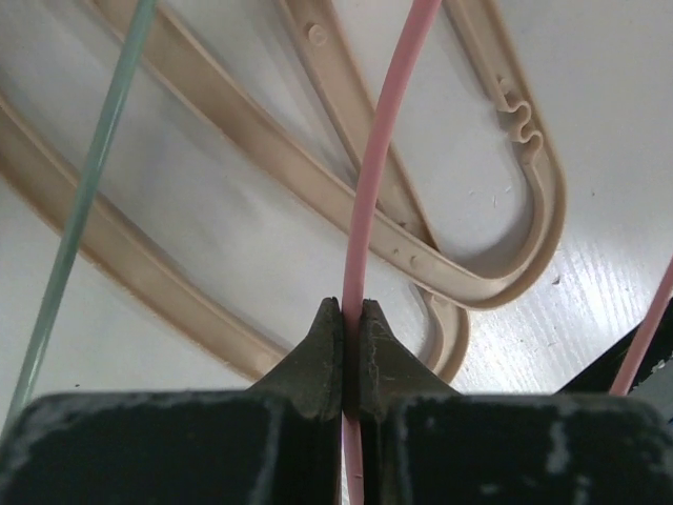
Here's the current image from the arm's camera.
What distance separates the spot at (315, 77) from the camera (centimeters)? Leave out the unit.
15.3
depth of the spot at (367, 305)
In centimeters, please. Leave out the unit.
13.3
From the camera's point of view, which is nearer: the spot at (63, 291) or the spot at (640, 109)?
spot at (63, 291)
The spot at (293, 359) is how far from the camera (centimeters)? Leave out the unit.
9.3
